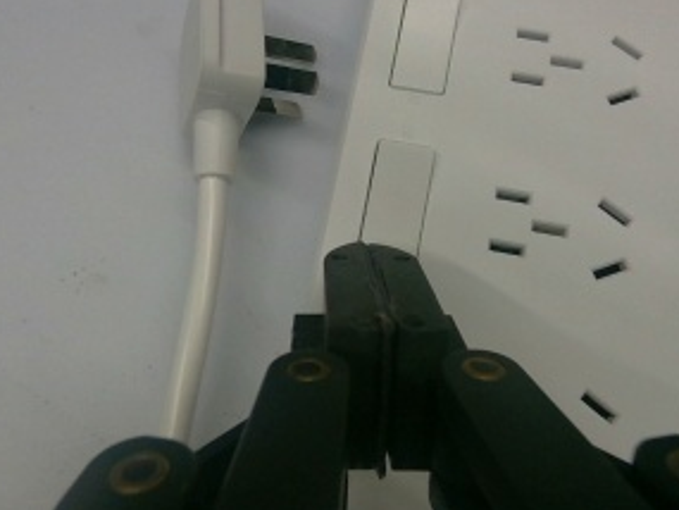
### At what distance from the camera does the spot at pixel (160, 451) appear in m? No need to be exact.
0.06 metres.

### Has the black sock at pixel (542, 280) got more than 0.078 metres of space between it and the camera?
Not in frame.

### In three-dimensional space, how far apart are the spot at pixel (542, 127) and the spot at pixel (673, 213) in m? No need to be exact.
0.03 metres.

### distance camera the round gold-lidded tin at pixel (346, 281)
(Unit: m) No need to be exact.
Not in frame.

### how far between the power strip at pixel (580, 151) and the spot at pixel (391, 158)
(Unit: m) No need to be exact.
0.04 metres.

